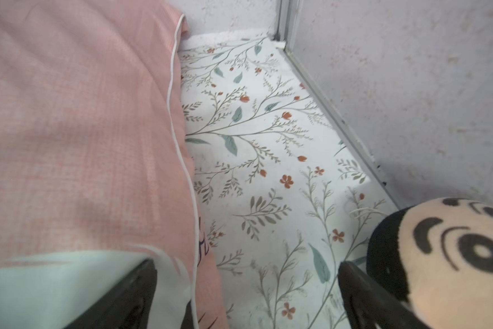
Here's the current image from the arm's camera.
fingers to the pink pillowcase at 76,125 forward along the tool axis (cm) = 4
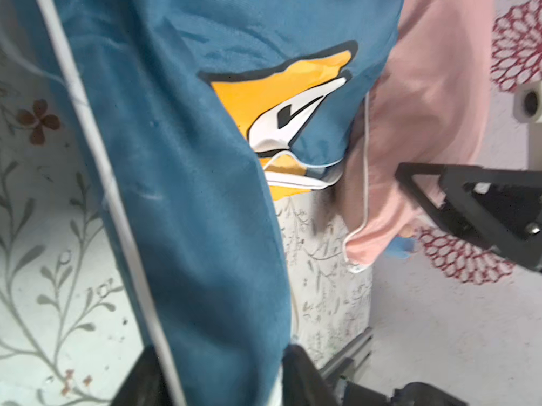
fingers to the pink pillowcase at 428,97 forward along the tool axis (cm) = 29
